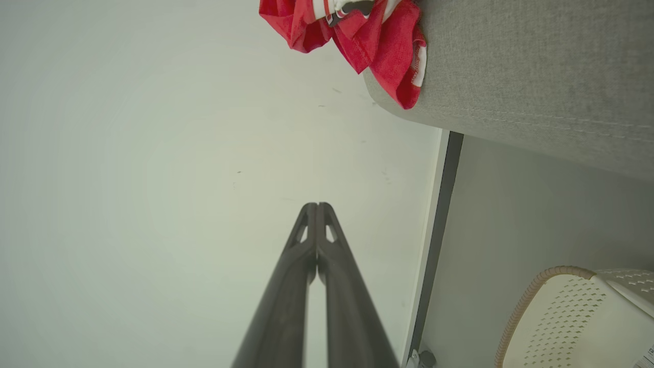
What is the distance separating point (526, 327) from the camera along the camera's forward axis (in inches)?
14.97

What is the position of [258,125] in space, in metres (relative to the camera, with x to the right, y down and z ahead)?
(-0.159, -0.179, 0.574)

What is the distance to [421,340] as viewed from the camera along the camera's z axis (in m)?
0.93

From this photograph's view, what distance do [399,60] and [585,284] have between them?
1.284 ft

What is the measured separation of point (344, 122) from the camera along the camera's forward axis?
1.938 feet

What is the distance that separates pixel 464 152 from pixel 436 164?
0.08 metres

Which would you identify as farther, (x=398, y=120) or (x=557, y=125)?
(x=398, y=120)

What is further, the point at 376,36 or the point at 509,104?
the point at 376,36

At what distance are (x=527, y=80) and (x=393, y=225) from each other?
61.5cm

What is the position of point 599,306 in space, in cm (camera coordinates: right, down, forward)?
(40.8, 15.5, 34.9)

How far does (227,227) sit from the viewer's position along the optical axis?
675mm

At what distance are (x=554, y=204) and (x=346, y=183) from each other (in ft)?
1.40

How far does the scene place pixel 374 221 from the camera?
0.72 metres

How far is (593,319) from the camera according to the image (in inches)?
14.24

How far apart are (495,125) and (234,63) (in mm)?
513

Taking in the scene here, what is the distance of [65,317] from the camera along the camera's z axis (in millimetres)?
719

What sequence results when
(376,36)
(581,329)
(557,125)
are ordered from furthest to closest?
1. (581,329)
2. (376,36)
3. (557,125)

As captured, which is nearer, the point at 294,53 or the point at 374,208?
the point at 294,53

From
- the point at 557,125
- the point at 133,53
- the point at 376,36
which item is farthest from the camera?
the point at 133,53

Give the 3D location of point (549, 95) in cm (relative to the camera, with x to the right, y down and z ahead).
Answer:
(12.1, -5.9, 13.1)

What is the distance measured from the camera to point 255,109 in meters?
0.56

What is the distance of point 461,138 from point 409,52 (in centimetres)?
49.5

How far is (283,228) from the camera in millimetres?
697
